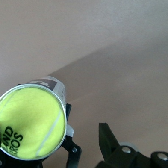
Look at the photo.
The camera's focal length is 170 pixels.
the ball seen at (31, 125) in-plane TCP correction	1.6 cm to the left, 0.9 cm up
